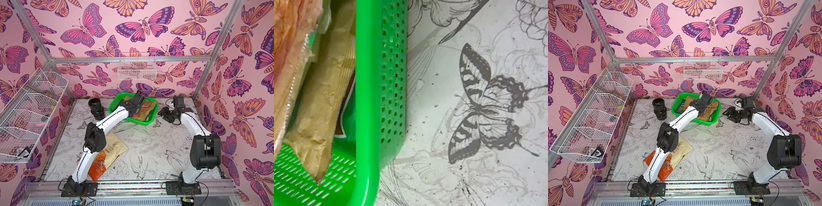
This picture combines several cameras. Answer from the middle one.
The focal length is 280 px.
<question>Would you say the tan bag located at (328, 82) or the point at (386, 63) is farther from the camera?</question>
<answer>The tan bag located at (328, 82).</answer>
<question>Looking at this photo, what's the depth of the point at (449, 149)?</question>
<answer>242 mm.</answer>
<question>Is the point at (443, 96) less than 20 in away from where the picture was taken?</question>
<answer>Yes.</answer>
